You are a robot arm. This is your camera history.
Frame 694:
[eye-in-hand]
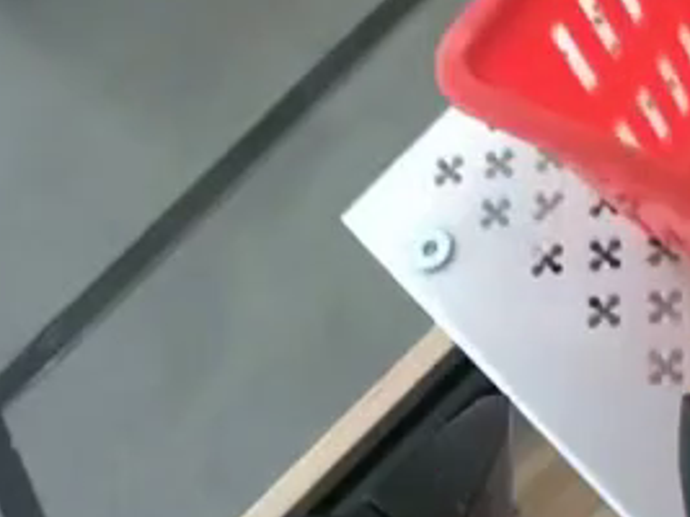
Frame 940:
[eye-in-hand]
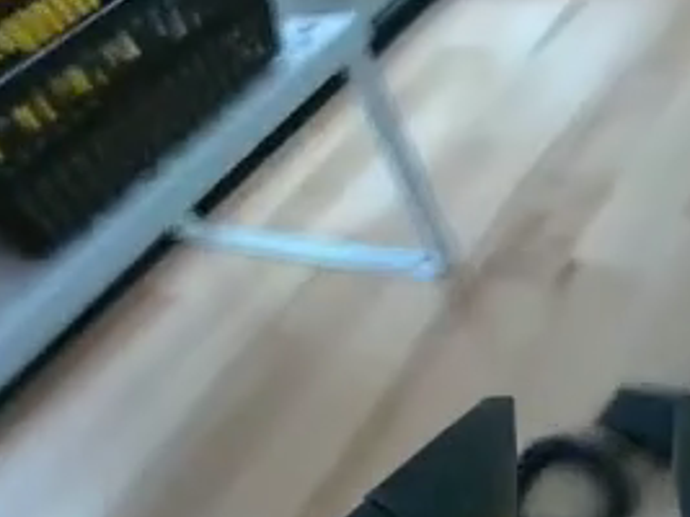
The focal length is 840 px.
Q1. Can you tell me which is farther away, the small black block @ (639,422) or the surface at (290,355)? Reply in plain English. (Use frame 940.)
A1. Between the small black block @ (639,422) and the surface at (290,355), the more distant from the lens is the surface at (290,355).

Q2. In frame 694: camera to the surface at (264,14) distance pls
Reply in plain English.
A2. From the lens, the surface at (264,14) is about 1.67 m away.

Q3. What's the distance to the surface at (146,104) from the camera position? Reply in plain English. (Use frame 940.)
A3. The distance from the camera to the surface at (146,104) comes out to 0.29 m.

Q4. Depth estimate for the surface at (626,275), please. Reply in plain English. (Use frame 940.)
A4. The photo places the surface at (626,275) at a depth of 0.36 m.

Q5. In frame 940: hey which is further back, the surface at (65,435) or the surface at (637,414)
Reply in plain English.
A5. Of the surface at (65,435) and the surface at (637,414), the more remote from the camera is the surface at (65,435).

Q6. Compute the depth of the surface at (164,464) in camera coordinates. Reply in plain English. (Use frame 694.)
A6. The z-distance from the camera to the surface at (164,464) is 1.37 m.

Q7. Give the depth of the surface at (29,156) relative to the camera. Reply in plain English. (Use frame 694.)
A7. Relative to the camera, the surface at (29,156) sits at a depth of 1.83 m.

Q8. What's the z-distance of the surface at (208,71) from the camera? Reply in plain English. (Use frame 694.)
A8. The photo places the surface at (208,71) at a depth of 1.68 m.

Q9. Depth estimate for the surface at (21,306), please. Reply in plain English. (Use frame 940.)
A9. The surface at (21,306) lies at roughly 0.27 m from the camera.

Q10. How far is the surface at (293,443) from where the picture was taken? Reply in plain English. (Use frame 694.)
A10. The surface at (293,443) lies at roughly 1.26 m from the camera.

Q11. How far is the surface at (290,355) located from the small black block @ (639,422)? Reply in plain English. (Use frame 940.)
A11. From the surface at (290,355) to the small black block @ (639,422) it is 0.18 m.

